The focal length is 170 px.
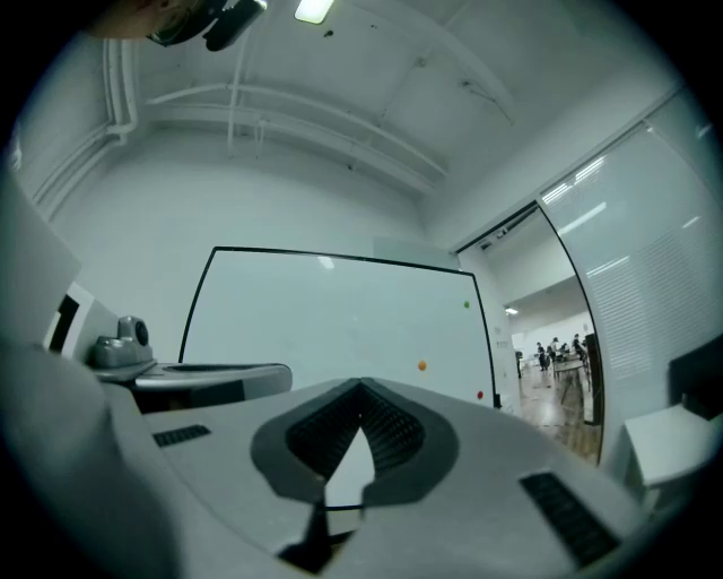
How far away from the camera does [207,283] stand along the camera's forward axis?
49.3 centimetres

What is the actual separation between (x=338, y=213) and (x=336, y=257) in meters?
0.99

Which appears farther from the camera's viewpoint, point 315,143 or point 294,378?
point 315,143

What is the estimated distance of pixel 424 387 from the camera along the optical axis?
0.52m

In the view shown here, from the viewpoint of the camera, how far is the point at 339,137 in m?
1.34

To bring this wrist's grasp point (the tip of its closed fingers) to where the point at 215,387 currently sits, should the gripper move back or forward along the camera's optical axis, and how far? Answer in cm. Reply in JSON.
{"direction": "back", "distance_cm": 4.7}

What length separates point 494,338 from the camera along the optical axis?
190.3 centimetres

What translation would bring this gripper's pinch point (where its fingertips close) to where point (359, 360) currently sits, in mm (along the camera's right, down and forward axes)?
(-3, 166, 406)

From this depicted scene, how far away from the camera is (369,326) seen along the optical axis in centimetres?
56.3

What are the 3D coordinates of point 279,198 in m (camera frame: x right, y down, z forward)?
(-0.680, -0.750, 1.214)

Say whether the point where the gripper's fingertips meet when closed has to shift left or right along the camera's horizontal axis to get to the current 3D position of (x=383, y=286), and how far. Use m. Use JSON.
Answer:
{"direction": "right", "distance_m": 0.084}

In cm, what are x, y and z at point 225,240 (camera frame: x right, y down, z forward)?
(-90.3, -32.9, 92.0)

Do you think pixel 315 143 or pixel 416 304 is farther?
pixel 315 143

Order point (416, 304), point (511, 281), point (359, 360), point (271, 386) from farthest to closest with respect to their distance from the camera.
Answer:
point (511, 281), point (416, 304), point (359, 360), point (271, 386)

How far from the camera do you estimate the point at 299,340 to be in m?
0.50

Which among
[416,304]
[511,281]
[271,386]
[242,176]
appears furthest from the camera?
[511,281]

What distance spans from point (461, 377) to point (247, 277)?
86.3 cm

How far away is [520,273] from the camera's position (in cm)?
227.3

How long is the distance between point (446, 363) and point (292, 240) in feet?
3.90

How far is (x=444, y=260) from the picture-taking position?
1.47 metres

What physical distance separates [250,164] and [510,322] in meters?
4.34

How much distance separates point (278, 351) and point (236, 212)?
113.3 centimetres

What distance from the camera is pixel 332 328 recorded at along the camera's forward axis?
0.53 m

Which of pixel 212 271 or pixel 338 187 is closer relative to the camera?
pixel 212 271

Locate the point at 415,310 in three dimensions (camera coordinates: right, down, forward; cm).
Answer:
(19.6, 7.5, 62.3)

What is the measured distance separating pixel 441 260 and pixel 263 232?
146.7 centimetres

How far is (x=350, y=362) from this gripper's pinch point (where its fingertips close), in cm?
43.4
